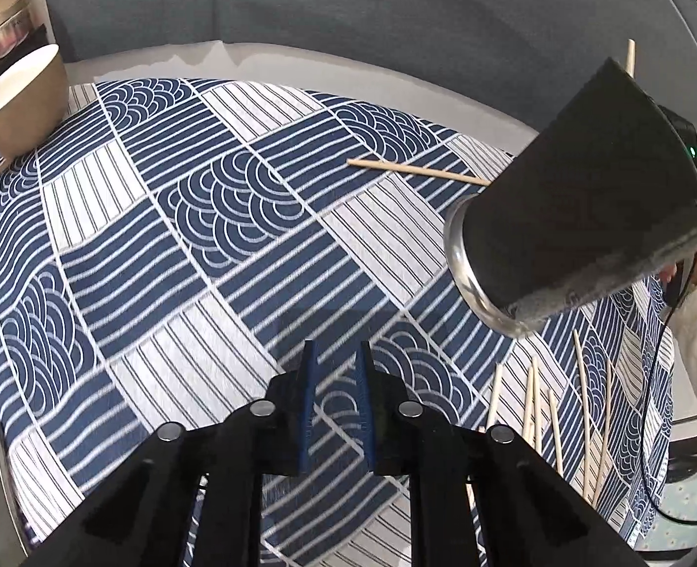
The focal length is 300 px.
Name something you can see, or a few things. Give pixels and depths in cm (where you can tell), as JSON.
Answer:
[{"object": "black cup", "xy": [581, 200], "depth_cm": 11.1}, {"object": "black cable", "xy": [642, 452]}, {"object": "grey upholstered wall", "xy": [335, 13]}, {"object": "tan mug", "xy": [20, 102]}]

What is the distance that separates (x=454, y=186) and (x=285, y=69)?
21.0 cm

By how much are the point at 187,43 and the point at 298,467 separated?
0.36 m

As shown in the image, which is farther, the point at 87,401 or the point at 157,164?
the point at 157,164

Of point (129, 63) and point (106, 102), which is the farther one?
point (129, 63)

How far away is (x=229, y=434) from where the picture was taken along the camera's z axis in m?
0.07

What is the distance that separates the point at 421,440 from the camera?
0.07 m

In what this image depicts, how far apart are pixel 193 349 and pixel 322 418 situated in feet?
0.24

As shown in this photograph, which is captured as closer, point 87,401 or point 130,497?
point 130,497

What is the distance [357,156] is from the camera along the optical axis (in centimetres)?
20.7

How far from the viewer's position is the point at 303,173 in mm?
188

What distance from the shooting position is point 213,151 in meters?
0.18

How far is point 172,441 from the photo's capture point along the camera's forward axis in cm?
6.0

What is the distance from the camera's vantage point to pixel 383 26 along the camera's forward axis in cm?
20.7

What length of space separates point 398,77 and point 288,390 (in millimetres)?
314

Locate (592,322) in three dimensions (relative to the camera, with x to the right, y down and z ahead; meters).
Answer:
(0.243, 0.041, 0.228)

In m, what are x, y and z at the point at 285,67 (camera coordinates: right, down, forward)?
(-0.063, -0.223, 0.252)

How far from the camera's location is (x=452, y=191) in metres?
0.22
